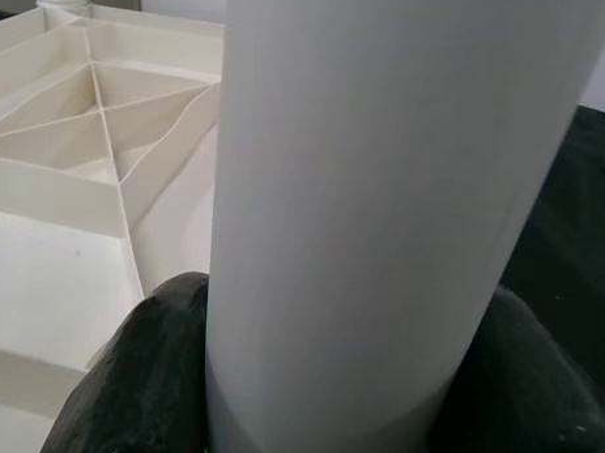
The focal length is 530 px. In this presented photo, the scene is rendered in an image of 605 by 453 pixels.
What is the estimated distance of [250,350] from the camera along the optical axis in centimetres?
6.0

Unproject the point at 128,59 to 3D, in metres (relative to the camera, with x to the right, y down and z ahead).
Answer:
(-0.163, -0.157, 0.480)

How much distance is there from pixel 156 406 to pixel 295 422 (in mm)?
16

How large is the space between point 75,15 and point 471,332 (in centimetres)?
54.6

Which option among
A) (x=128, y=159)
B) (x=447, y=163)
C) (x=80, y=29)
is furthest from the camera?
(x=80, y=29)

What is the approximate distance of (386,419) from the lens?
6.3 centimetres

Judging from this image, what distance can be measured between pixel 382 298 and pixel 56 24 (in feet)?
1.766

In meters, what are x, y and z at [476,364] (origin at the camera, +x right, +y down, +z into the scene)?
(0.021, 0.017, 0.066)

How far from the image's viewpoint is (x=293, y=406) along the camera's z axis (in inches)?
2.39

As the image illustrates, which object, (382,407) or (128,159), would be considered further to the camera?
(128,159)

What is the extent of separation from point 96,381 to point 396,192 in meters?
0.040

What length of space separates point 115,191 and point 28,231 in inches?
2.06

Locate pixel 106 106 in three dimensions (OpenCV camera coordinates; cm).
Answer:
(-15.0, -9.2, 39.2)

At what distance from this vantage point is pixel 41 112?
35.3 centimetres

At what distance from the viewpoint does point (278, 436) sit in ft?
0.207

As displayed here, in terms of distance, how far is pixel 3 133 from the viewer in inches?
12.52

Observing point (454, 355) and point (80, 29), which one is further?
point (80, 29)

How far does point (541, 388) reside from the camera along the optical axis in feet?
0.199

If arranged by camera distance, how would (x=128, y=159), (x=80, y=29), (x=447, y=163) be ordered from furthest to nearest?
(x=80, y=29)
(x=128, y=159)
(x=447, y=163)

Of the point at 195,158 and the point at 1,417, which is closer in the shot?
the point at 1,417

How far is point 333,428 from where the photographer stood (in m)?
0.062

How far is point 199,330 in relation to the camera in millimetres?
68
